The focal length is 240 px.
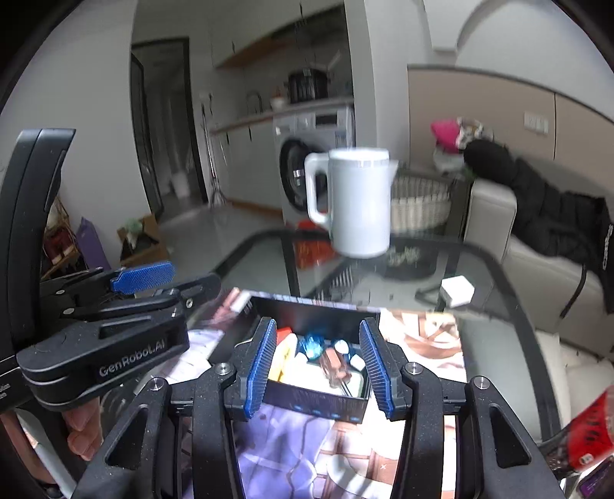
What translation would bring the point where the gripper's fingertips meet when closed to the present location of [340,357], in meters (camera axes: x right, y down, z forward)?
(0.025, 0.070, 0.131)

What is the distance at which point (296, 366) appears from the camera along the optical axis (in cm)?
28.8

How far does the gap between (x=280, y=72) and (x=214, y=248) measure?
1794 millimetres

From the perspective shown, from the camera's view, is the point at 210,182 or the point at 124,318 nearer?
the point at 124,318

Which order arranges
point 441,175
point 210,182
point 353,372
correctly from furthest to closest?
point 210,182
point 441,175
point 353,372

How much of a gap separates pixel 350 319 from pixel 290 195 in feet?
4.43

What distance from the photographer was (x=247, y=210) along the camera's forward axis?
2.20 m

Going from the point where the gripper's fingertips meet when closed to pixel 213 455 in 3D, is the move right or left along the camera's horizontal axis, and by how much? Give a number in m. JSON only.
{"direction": "left", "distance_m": 0.028}

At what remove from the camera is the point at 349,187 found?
457 mm

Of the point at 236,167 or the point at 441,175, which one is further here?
the point at 236,167

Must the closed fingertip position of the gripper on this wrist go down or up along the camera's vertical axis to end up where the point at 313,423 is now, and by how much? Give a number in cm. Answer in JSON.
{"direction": "down", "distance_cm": 14.2}

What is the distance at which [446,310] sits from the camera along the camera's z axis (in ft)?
1.17

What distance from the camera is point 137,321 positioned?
78 mm

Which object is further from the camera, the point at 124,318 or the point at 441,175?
the point at 441,175

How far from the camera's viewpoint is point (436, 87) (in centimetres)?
105.6

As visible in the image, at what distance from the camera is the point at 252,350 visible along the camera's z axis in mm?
89

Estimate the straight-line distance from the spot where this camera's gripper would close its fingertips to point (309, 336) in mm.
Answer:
202

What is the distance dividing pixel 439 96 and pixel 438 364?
159.9cm

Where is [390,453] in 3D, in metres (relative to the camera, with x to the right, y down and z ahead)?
(0.077, 0.200, 0.183)

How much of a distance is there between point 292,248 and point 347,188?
209 mm

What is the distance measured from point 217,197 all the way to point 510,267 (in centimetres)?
263.1

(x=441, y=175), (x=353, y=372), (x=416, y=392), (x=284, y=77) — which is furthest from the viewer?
(x=284, y=77)

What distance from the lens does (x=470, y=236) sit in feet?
2.46

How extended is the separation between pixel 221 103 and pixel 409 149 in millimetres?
2055

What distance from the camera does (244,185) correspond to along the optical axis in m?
2.09

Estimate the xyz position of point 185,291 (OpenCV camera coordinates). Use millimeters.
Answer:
(-80, 15, 126)

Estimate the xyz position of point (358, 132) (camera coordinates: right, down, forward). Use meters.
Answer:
(0.216, -0.703, 1.087)
